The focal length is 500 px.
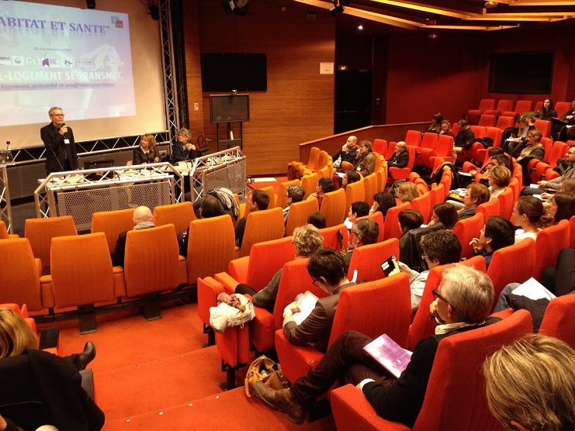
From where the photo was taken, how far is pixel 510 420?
122 centimetres

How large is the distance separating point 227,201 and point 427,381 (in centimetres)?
395

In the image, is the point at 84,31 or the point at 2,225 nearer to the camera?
the point at 2,225

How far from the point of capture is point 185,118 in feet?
35.5

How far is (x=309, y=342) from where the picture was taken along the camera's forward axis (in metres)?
2.70

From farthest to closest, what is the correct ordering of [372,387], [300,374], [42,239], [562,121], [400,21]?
[400,21] > [562,121] > [42,239] > [300,374] > [372,387]

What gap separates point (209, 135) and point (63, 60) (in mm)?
3522

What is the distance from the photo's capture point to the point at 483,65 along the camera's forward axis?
15622 mm

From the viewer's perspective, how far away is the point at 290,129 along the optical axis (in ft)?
39.8

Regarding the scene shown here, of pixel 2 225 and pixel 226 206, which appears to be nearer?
pixel 2 225

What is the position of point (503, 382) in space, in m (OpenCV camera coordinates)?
(0.53, 0.41, 1.24)

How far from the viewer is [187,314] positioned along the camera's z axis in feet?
14.4

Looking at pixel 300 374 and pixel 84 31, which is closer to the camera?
pixel 300 374

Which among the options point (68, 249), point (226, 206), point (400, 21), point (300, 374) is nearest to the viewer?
point (300, 374)

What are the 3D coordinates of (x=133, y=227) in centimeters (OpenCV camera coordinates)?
(-150, 12, 485)

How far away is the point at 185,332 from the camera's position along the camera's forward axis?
13.3ft

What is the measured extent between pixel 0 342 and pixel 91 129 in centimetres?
840

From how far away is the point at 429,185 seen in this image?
8.35 metres

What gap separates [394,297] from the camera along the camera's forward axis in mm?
2510

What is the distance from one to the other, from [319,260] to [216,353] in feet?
4.50

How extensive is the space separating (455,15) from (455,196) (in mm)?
7228

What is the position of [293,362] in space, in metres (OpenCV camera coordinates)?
(0.03, 0.78, 2.67)

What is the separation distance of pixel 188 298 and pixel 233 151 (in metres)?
4.56
